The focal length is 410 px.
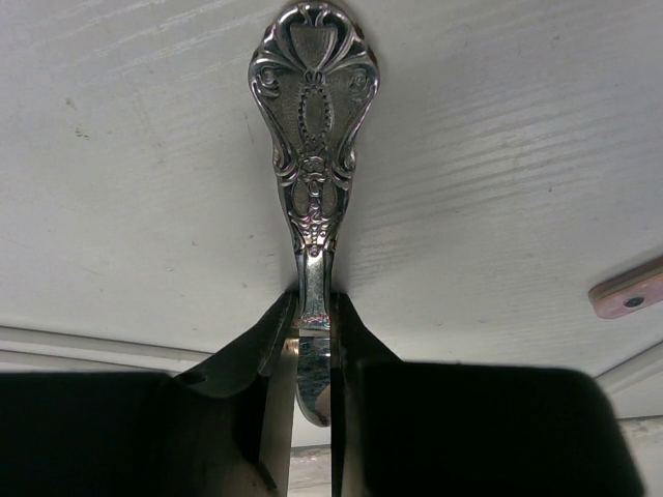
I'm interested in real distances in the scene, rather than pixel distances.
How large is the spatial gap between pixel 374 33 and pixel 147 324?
5.30 inches

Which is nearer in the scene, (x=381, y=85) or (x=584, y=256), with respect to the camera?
(x=381, y=85)

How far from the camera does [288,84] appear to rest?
0.273 feet

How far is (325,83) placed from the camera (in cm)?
8.2

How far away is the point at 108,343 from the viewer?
172 millimetres

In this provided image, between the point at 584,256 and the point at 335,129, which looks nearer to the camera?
the point at 335,129

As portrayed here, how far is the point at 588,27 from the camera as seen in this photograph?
75 millimetres

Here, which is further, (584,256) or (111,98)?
(584,256)

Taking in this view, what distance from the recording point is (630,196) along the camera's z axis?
10.6cm

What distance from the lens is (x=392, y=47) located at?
0.08 metres

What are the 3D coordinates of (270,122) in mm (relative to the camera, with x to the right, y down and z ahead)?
(-13, -29, 90)

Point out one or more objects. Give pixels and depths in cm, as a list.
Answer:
- silver knife (314, 124): 9.0 cm

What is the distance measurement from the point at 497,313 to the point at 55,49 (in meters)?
0.15

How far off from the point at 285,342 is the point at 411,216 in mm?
48

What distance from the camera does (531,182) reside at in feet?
0.34

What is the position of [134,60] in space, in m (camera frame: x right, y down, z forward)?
(-0.038, -0.039, 0.080)

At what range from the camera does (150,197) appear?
0.11 m

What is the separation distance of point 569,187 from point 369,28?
67 mm
